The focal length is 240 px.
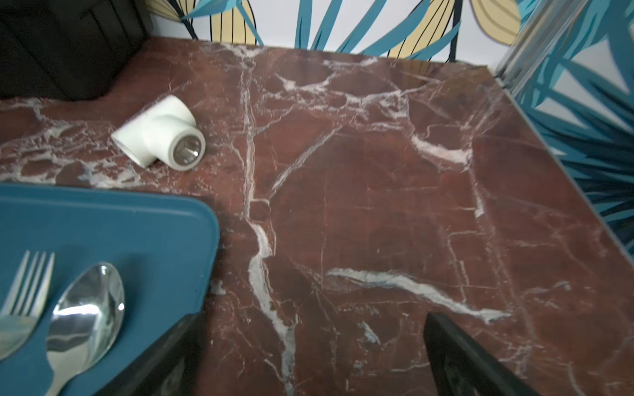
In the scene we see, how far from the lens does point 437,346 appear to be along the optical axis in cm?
9.0

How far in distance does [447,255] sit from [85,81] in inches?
15.43

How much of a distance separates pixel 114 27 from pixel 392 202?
0.37 metres

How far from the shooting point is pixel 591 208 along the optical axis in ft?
0.76

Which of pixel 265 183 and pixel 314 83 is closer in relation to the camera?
pixel 265 183

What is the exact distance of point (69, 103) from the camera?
254mm

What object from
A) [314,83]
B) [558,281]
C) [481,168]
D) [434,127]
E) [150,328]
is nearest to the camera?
[150,328]

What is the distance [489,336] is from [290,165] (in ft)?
0.64

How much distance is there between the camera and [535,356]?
159 mm

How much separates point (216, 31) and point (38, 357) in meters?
0.42

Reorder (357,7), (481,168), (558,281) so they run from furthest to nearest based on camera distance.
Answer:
1. (357,7)
2. (481,168)
3. (558,281)

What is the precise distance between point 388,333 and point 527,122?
310mm

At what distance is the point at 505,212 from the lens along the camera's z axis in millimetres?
220

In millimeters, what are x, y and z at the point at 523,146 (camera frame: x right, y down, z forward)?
(236, -55, 273)

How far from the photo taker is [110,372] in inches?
5.24

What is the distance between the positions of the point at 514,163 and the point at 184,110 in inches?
13.45

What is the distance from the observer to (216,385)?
13.7 centimetres

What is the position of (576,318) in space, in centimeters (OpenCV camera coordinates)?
(18.5, 8.0, 17.4)

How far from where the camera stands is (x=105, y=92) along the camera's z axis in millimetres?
268

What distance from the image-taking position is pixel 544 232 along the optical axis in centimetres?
21.2

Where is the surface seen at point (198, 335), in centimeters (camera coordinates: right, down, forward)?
(-4.6, 5.0, 9.3)

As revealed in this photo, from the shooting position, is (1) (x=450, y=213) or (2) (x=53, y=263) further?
(1) (x=450, y=213)

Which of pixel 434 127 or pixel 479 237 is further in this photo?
pixel 434 127
